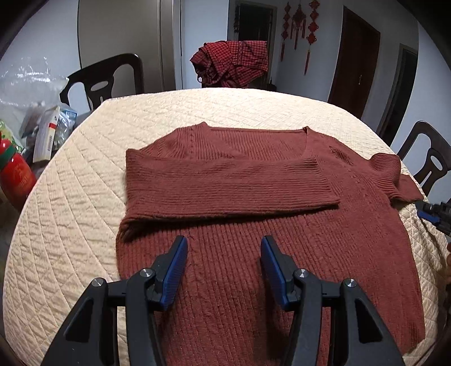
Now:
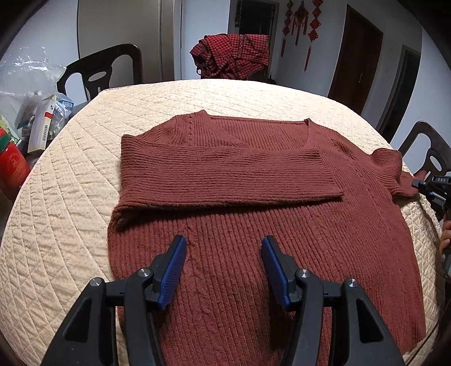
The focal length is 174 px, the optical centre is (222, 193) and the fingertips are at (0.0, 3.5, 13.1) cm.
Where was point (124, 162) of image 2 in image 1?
[129, 176]
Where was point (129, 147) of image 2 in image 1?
[133, 161]
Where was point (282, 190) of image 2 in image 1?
[279, 201]
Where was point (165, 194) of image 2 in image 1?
[169, 206]
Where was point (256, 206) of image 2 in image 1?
[255, 216]
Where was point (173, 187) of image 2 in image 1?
[176, 199]
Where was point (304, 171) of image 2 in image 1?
[300, 180]
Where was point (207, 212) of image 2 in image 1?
[208, 223]
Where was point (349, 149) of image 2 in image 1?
[347, 155]
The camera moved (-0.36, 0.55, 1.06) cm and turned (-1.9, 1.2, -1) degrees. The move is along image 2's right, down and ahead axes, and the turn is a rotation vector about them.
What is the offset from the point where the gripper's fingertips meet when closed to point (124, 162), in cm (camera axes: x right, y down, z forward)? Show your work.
Match in image 1: (129, 176)
Lens distortion: too large to triangulate
Estimated depth ≈ 16.4 cm
Right of the camera ≈ -10.7 cm
Down from the camera ≈ -3.3 cm
From the fingertips = (right, down, depth) - fingertips = (-10.7, -3.3, 16.4) - (0.0, 3.5, 13.1) = (-10.7, -6.8, 3.3) cm
Between the fingers? no
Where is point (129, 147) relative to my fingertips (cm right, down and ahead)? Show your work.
Match in image 1: (133, 161)
Lens distortion: too large to triangulate
Estimated depth ≈ 17.0 cm
Right of the camera ≈ -10.5 cm
Down from the camera ≈ -5.2 cm
From the fingertips = (right, down, depth) - fingertips = (-10.5, -5.2, 17.0) - (0.0, 3.5, 13.1) = (-10.5, -8.7, 3.9) cm
Between the fingers? no
